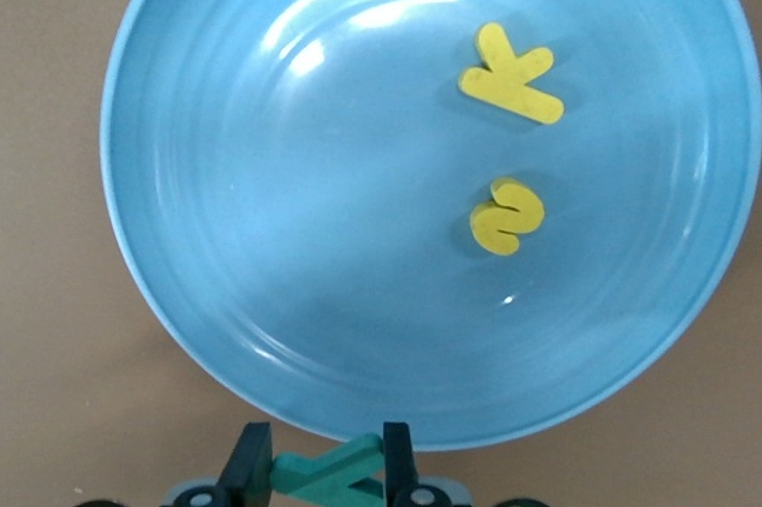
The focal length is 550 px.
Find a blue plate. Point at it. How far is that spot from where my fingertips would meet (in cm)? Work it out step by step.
Where the fingertips would meet: at (324, 453), depth ≈ 16.4 cm
Blue plate: at (256, 184), depth ≈ 18.8 cm
Ahead = object depth − fingertip depth = 18.8 − 16.4 = 2.4 cm
Right of the fingertips ≈ -2.5 cm
Down from the fingertips ≈ -8.4 cm
Total distance = √(ahead² + right² + down²) = √(2.4² + (-2.5)² + (-8.4)²) = 9.1 cm
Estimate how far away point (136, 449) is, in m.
0.246
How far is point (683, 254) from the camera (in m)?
0.177
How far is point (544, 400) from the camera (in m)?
0.199
